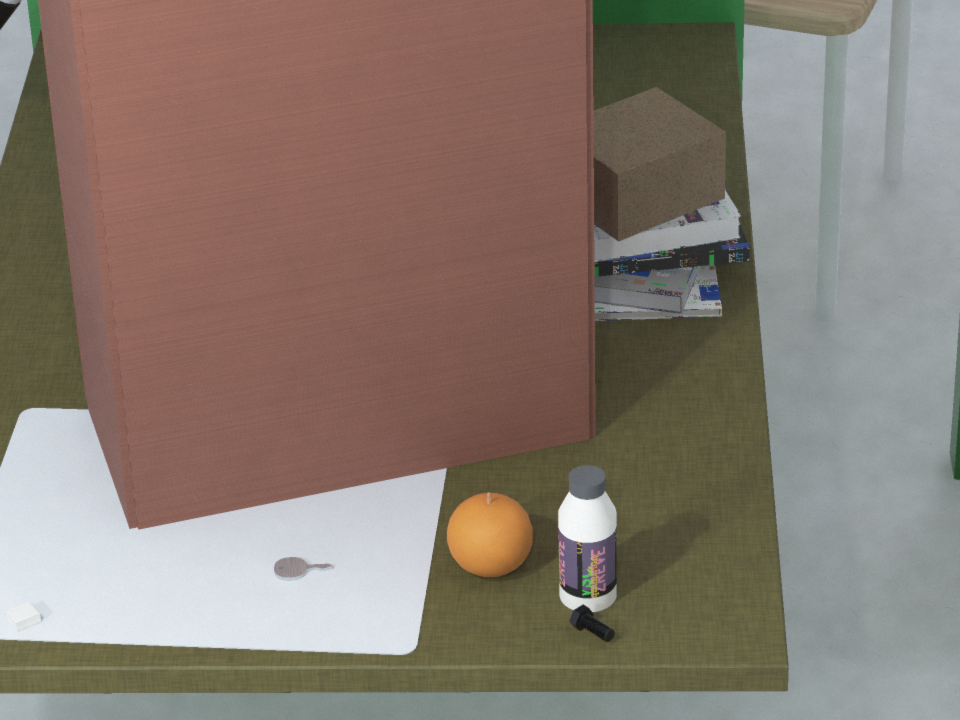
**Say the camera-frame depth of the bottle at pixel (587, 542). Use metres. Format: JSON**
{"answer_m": 2.59}

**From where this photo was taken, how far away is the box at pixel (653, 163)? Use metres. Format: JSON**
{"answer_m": 2.95}

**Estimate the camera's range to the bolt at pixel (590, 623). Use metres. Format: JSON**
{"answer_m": 2.60}

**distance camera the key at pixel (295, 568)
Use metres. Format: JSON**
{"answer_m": 2.68}

